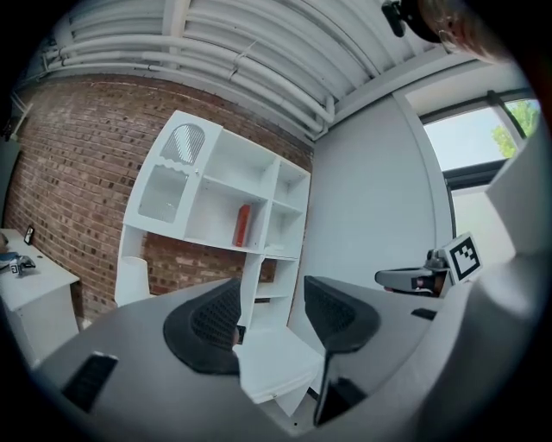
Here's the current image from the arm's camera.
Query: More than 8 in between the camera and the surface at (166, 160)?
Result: Yes.
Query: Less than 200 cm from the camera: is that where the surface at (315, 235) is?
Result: Yes.
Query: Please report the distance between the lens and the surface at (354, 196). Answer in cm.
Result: 95.7 cm.
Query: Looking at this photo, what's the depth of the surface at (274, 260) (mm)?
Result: 1062 mm.
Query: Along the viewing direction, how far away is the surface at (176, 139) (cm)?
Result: 50.2 cm.
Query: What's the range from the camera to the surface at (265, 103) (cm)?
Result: 97.6 cm.
